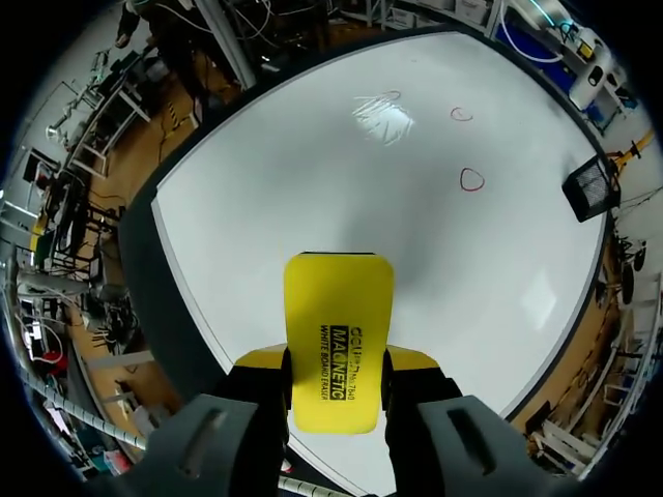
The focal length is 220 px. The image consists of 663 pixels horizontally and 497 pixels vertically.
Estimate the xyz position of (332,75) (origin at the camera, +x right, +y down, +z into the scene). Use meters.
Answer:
(-0.008, -0.291, 0.269)

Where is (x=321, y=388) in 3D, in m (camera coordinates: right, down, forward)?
(-0.007, 0.065, 0.091)

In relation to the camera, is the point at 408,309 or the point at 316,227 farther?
the point at 316,227

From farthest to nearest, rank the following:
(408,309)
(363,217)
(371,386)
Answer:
(363,217), (408,309), (371,386)

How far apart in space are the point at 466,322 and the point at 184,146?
479 mm

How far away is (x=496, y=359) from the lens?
0.17 metres

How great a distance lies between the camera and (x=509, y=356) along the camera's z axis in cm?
17.1

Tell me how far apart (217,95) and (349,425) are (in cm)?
152.6

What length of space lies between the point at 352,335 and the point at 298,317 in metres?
0.03

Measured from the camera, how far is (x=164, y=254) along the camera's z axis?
23.9cm

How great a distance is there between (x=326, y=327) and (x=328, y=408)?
0.05 m

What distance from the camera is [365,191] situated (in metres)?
0.22

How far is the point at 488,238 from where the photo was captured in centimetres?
19.9

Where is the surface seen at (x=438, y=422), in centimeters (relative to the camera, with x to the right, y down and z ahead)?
(2.9, 4.8, 4.3)

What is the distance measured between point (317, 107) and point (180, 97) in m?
2.65

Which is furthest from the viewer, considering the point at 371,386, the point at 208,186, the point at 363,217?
the point at 208,186

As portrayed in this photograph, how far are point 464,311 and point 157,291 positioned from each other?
0.39 metres

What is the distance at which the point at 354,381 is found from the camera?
0.298 ft

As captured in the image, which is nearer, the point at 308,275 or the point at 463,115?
the point at 308,275

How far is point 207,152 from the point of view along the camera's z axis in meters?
0.26

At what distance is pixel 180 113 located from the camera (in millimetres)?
1416

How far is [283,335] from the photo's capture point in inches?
8.00

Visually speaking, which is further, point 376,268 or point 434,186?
point 434,186
